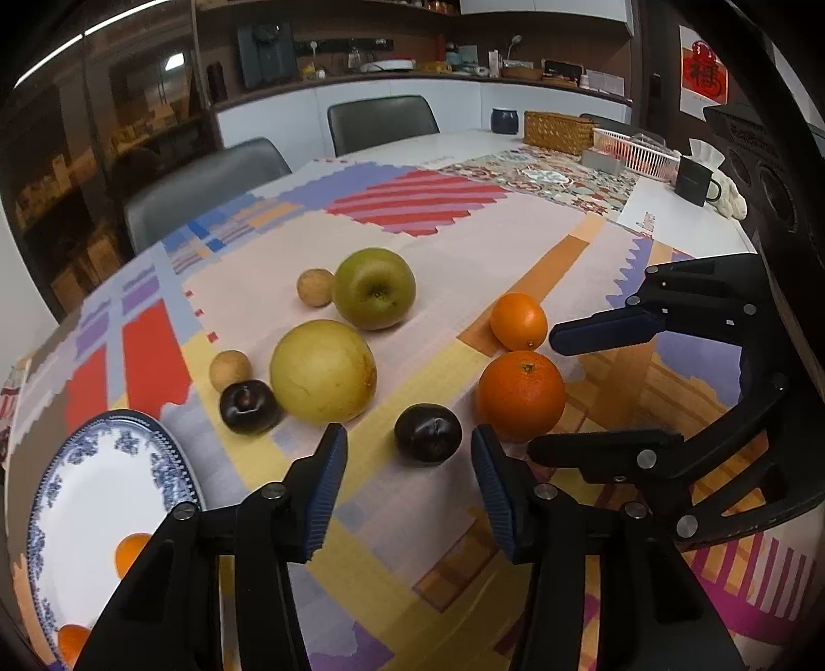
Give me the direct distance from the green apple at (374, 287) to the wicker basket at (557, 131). 30in.
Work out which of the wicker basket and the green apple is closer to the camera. The green apple.
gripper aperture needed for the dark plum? 1in.
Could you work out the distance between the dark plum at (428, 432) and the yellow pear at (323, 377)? 2in.
